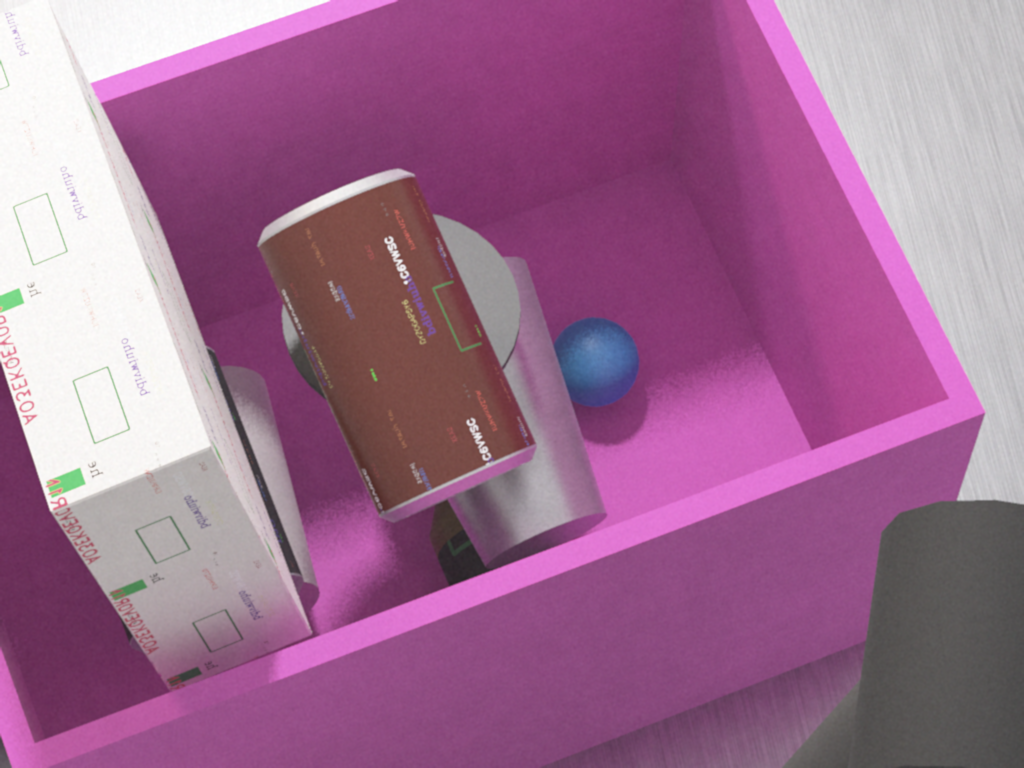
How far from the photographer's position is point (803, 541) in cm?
122.6

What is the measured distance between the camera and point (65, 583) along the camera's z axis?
138.2cm

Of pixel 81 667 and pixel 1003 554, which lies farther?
pixel 81 667

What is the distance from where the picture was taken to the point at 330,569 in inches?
54.52

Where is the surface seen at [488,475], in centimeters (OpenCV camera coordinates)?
(-0.9, 3.4, 117.9)

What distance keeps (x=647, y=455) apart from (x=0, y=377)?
290 millimetres

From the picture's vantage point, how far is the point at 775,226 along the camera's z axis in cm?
133.3

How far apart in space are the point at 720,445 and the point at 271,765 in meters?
0.296

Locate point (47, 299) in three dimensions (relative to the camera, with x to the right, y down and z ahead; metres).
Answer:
(-0.160, -0.029, 1.090)

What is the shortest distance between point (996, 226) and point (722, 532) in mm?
339

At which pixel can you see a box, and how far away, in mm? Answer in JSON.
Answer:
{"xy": [123, 380], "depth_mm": 1069}

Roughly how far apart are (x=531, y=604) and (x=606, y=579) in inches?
1.20

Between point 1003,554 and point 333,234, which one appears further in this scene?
point 333,234

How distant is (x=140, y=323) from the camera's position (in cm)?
107.9

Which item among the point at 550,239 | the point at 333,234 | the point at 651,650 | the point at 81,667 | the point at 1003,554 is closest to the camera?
the point at 1003,554

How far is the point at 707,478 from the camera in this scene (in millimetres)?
1403

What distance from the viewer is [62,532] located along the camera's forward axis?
1.392 m

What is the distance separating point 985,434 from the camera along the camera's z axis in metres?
1.415
